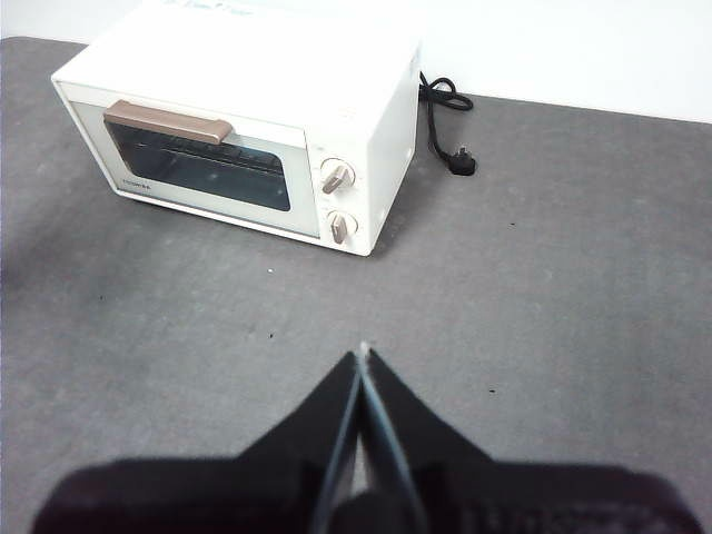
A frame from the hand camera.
Question: pixel (x=626, y=246) vs the oven at (x=278, y=67), which is further away
Answer: pixel (x=626, y=246)

Question: please estimate depth for pixel (x=102, y=215)
Measure in cm. Roughly is fine. Digits only.
Answer: 68

Question: Relative to the camera, is pixel (x=672, y=36) farther off than pixel (x=326, y=437)? Answer yes or no.
Answer: yes

Question: Estimate the distance between the camera and pixel (x=284, y=287). Measure in cm. Roughly is fine. Digits only.
Answer: 61

Question: Judging by depth only, is pixel (x=233, y=167) nearer to the viewer than pixel (x=295, y=446)? Answer yes or no.
Answer: no

Question: Straight-line distance, the oven at (x=278, y=67) to pixel (x=626, y=246), in cm? Roughly is fine. Digits only.
Answer: 47

